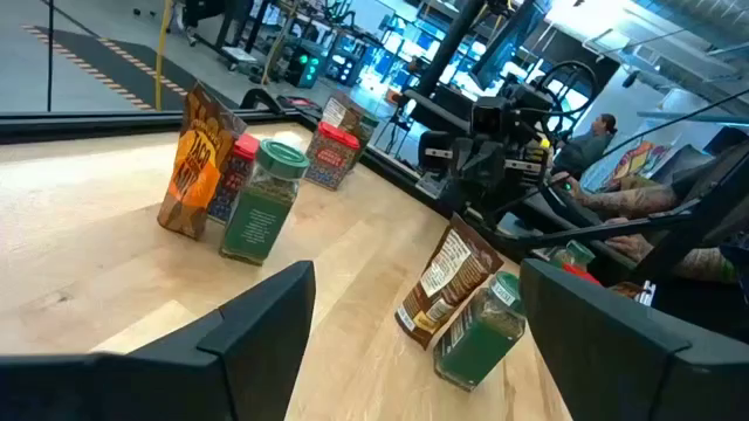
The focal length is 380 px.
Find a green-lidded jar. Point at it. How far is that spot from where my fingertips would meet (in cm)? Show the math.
Where the fingertips would meet: pixel (412, 280), depth ≈ 11.0 cm
Green-lidded jar: pixel (266, 198), depth ≈ 31.1 cm
Ahead = object depth - fingertip depth = 31.1 - 11.0 = 20.1 cm
Right of the fingertips ≈ -10.1 cm
Down from the fingertips ≈ -3.2 cm
Total distance = √(ahead² + right² + down²) = √(20.1² + (-10.1)² + (-3.2)²) = 22.7 cm
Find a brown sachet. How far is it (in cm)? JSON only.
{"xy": [464, 261], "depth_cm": 34.3}
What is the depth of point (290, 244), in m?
0.401
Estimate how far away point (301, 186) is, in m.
0.536
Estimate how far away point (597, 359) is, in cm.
7.3
